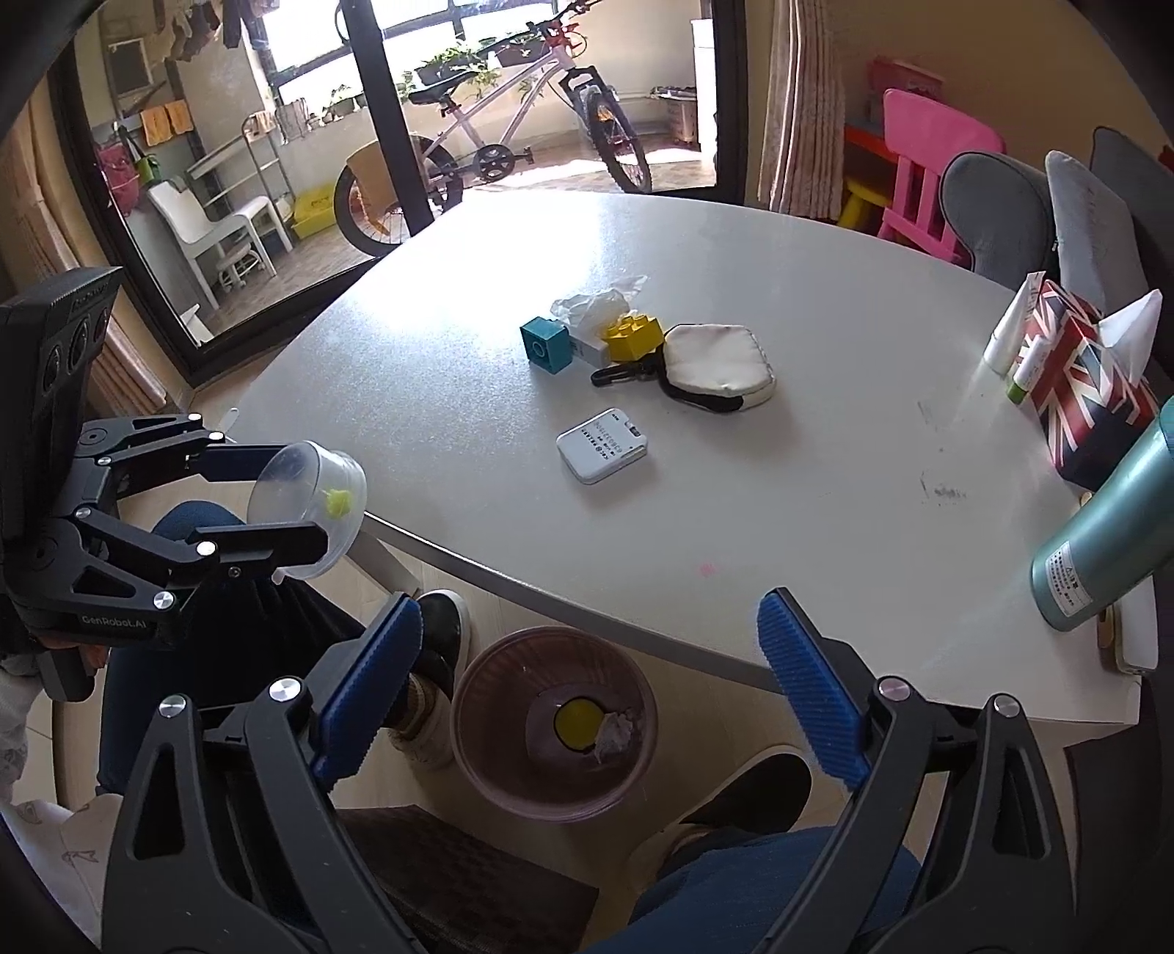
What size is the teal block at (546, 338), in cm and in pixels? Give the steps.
Physical size ≈ 4.3 cm
Edge pixels: (540, 317), (556, 372)
Apparent size = √((556 - 540)² + (372 - 317)²) = 57 px
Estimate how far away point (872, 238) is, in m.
0.430
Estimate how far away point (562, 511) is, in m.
0.258
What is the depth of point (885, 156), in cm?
78.6
